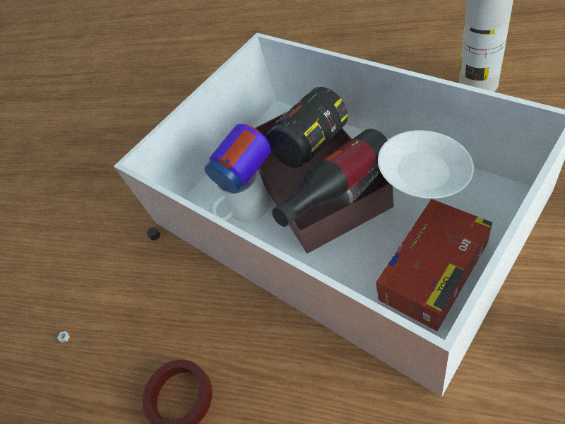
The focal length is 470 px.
Of the spot at (x=34, y=169) and the plate located at (x=426, y=164), which sits deeper in the scene?

the spot at (x=34, y=169)

Give me the depth of the jar located at (x=307, y=126).

78.5cm

Which of these is closer to the viewer: the spot at (x=48, y=398) or the spot at (x=247, y=39)?

the spot at (x=48, y=398)

Of the spot at (x=364, y=97) and the spot at (x=541, y=292), is the latter farther from the camera? Yes or no?

no

Calculate the distance from the box located at (x=433, y=263) to the spot at (x=48, y=398).

64.4cm

distance camera the box located at (x=433, y=263)

68.3cm

